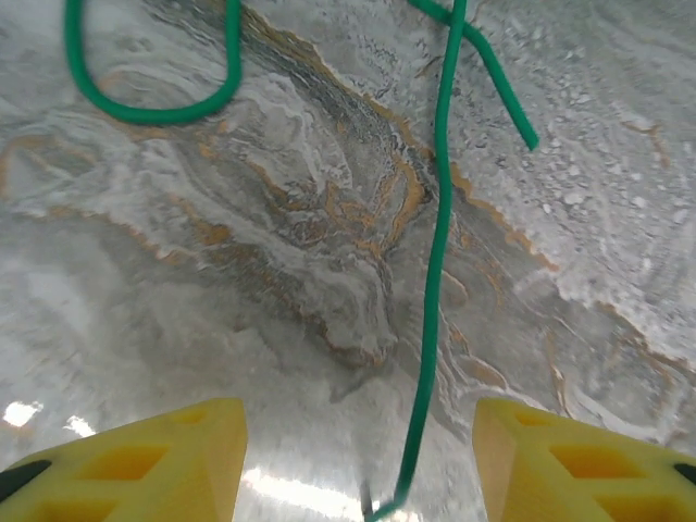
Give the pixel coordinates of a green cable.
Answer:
(436, 272)

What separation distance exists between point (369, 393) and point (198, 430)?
0.049 meters

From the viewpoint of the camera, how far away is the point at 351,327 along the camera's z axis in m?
0.109

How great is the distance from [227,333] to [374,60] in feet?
0.247

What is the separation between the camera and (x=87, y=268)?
0.311 ft

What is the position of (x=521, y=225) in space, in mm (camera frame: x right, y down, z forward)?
(46, -10, 117)

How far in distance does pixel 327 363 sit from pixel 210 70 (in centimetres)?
7.5

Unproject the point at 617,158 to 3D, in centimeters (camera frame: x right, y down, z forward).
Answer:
(7.6, -3.0, 12.1)

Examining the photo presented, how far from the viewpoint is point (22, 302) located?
9.3 centimetres

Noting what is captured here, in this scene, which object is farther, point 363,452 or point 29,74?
point 363,452

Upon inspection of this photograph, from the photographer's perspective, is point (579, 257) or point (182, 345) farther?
point (579, 257)

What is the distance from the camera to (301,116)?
0.333 feet

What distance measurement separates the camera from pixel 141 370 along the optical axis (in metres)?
0.099

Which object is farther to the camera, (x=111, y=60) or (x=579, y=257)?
(x=579, y=257)

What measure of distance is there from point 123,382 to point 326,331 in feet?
0.161

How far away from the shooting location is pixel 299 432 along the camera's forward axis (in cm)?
10.9

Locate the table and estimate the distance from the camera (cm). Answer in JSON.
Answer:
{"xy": [218, 283], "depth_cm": 10.1}

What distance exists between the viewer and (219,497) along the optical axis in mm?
79

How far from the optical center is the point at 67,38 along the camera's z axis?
89 millimetres
